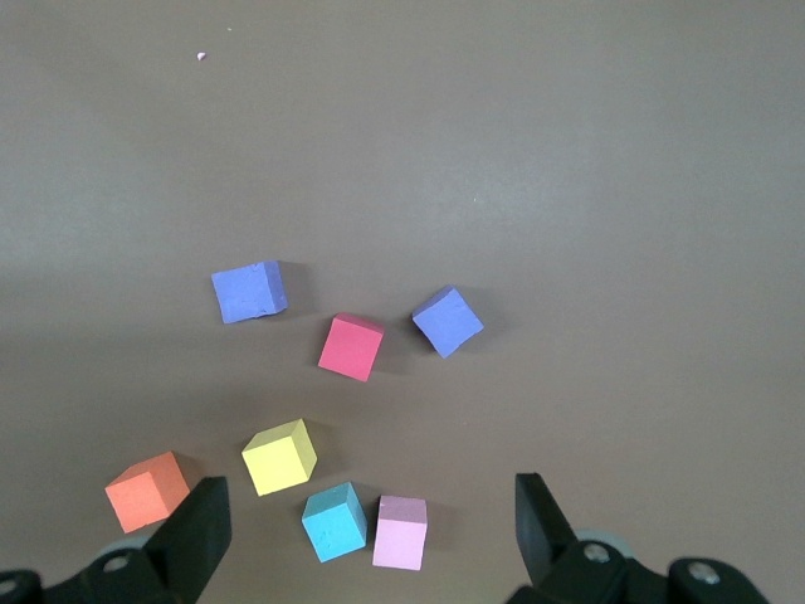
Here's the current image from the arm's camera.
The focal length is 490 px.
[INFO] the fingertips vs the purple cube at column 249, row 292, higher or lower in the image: lower
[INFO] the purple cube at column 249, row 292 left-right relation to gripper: left
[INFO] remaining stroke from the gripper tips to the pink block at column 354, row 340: 15.5 inches
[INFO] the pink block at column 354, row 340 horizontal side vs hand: left
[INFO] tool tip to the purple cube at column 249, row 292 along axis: 15.6 inches
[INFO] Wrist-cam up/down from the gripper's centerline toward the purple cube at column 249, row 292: up
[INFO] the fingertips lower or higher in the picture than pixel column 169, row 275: lower
